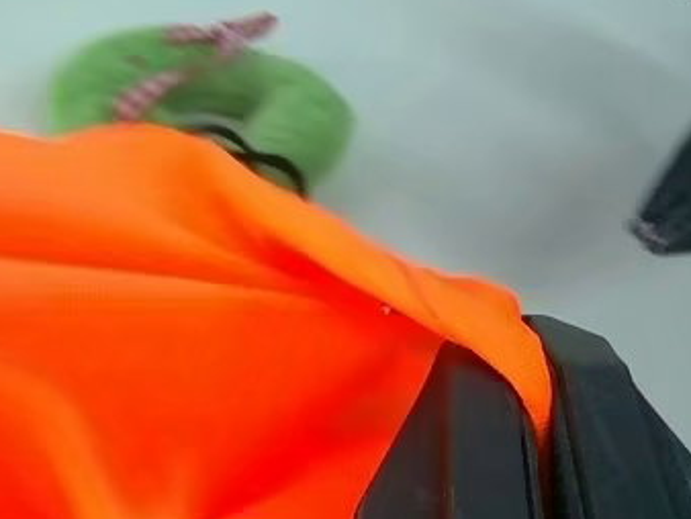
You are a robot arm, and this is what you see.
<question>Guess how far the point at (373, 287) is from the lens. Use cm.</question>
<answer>approximately 9.8 centimeters</answer>
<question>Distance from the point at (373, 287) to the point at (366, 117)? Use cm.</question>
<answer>approximately 15.8 centimeters</answer>
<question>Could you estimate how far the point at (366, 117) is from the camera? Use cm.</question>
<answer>approximately 24.8 centimeters</answer>
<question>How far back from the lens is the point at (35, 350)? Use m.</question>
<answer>approximately 0.115 meters</answer>
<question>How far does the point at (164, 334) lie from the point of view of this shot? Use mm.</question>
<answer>approximately 112 millimeters</answer>
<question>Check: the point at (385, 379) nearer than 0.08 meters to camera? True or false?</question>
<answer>false</answer>
